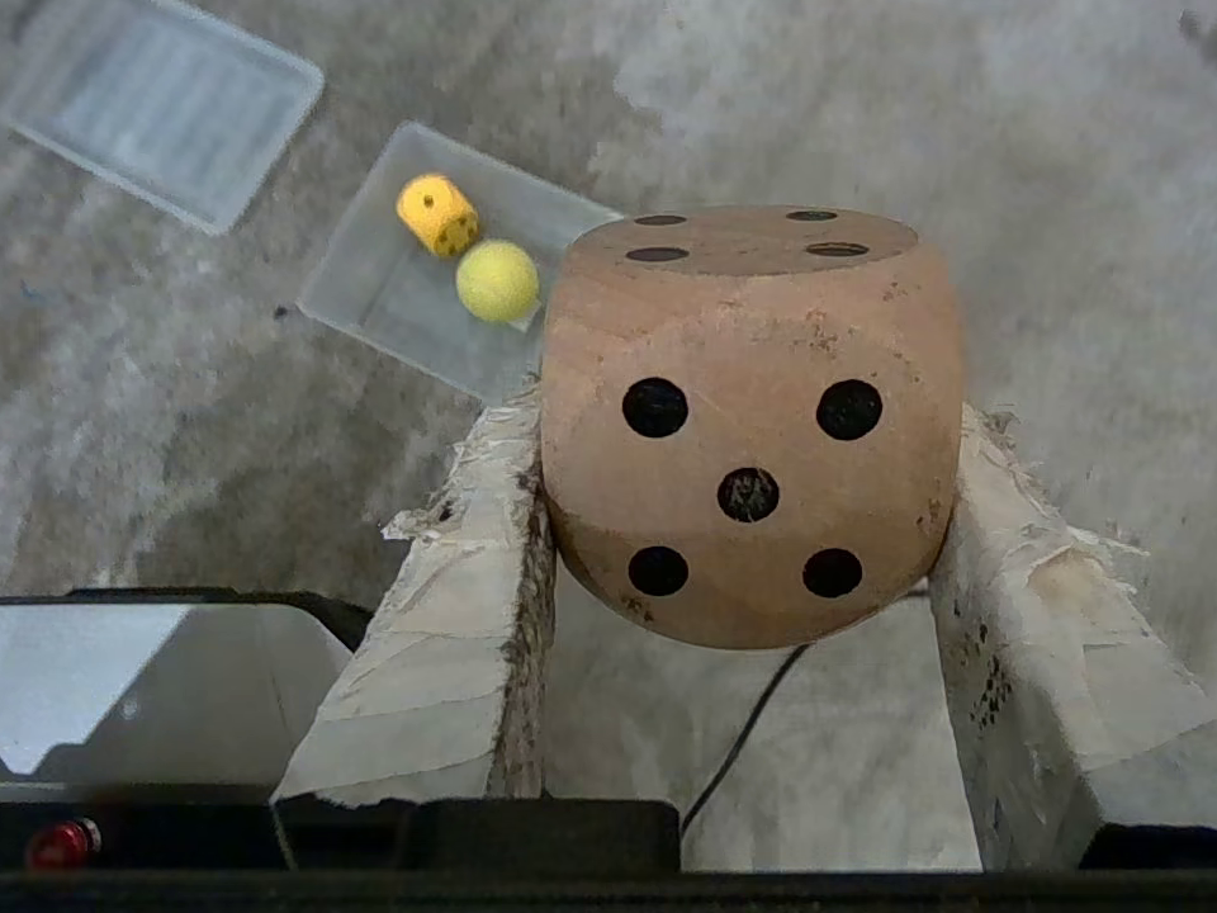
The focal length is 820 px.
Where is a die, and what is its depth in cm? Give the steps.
Location: (436, 211)
Edge pixels: (415, 234), (462, 193)
Apparent size = sqrt((462 - 415)^2 + (234 - 193)^2) = 62 px
Physical size ≈ 5.1 cm
Depth = focal length * physical size / apparent size = 820 * 5.1 / 62 = 67.5 cm
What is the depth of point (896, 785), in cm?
61.8
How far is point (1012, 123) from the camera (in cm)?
70.5
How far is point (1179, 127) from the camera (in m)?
0.695
